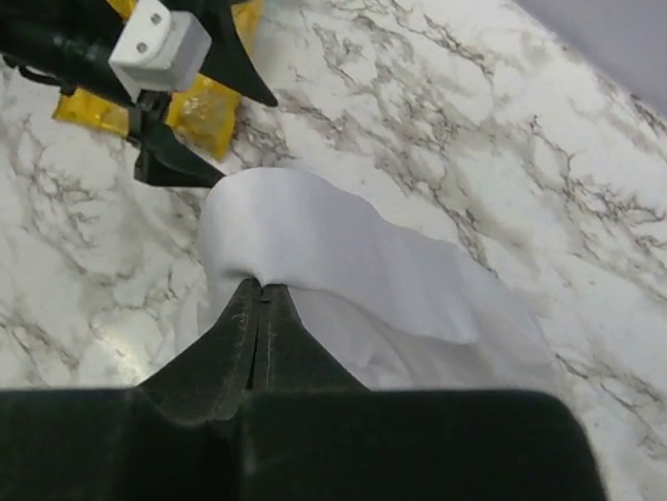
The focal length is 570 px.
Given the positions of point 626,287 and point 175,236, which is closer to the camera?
point 626,287

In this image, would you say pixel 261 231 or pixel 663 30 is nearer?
pixel 261 231

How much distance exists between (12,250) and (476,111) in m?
0.52

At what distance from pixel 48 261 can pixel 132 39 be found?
358mm

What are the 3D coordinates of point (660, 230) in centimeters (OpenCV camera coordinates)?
(29.6, -1.9, 53.1)

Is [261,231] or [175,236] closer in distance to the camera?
[261,231]

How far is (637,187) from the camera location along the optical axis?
54.3 cm

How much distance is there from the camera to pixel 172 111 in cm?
56.1

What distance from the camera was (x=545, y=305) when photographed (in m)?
0.53

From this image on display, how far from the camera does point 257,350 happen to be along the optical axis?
3.77 inches

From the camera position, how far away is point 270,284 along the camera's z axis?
0.456ft

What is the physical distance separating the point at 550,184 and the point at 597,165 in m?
0.05

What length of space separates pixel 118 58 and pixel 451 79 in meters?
0.38

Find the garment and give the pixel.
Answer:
(385, 280)

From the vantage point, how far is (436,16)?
0.61m

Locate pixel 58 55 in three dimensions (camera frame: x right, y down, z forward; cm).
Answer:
(-18.7, -13.3, 36.1)

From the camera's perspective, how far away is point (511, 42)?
1.953 feet

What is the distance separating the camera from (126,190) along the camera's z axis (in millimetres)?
594
